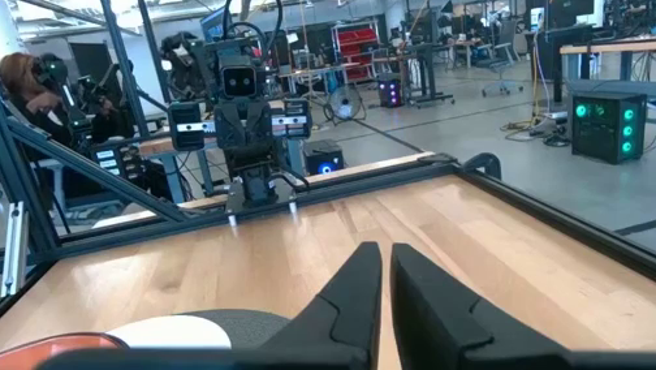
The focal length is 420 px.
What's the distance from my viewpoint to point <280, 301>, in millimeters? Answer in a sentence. From where the picture was taken, point <280, 301> is about 495mm away.
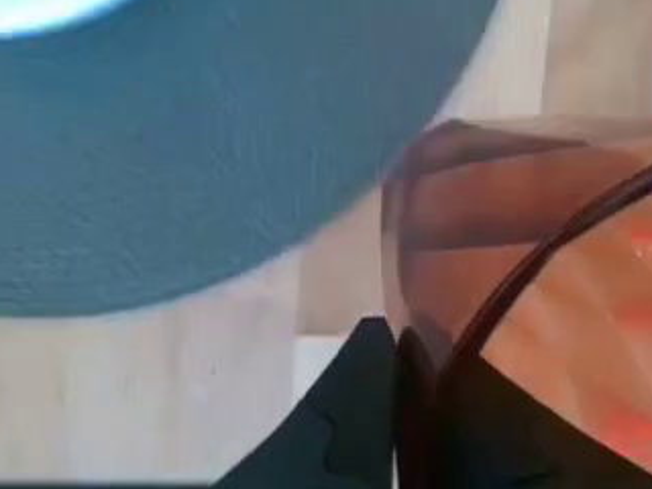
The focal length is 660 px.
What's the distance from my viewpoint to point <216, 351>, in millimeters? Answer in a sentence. From where the picture was taken, point <216, 351> is about 258mm away.
